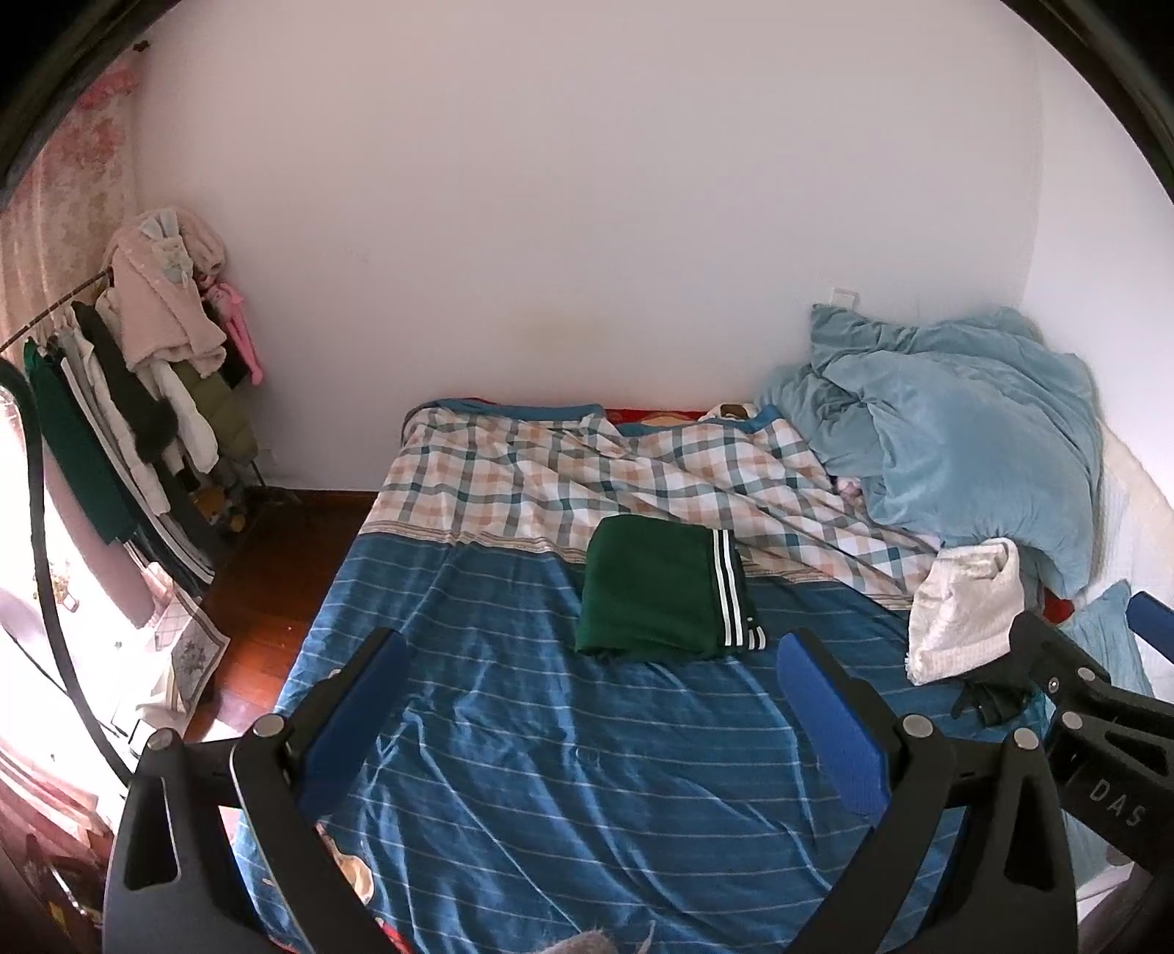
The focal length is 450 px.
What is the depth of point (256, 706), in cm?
103.7
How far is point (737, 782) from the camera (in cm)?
54.3
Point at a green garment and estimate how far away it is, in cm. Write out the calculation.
Location: (666, 594)
Edge pixels: (584, 580), (752, 604)
Size in the image = √((752 − 584)² + (604 − 580)²) = 170 px
True size ≈ 30.2 cm
Depth = focal length × true size / size in the image = 450 × 30.2 / 170 = 79.9 cm
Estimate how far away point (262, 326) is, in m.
1.148
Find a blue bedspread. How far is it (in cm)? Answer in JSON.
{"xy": [548, 793], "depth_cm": 54.6}
